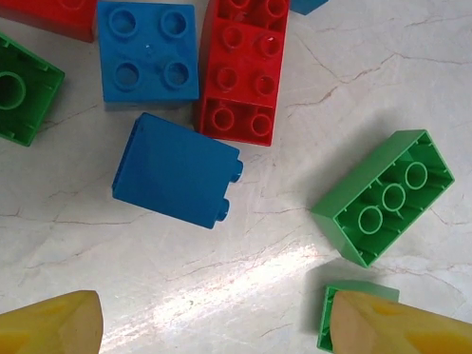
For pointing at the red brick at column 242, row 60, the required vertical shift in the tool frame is up.
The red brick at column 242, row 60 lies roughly 0.098 m from the fingertips.
